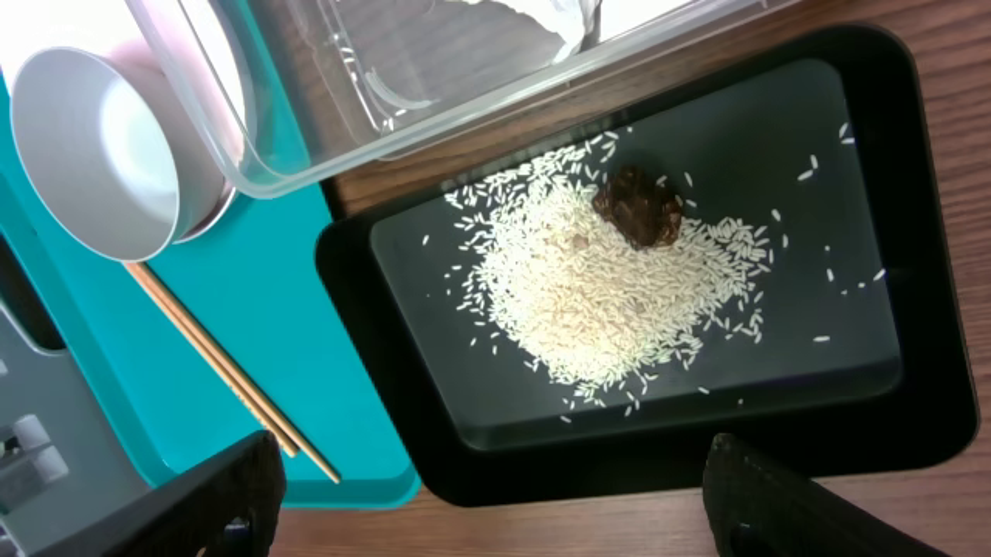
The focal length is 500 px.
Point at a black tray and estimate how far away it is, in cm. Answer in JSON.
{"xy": [858, 403], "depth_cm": 24.9}
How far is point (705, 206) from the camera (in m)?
0.239
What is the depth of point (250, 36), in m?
0.268
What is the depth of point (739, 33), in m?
0.211
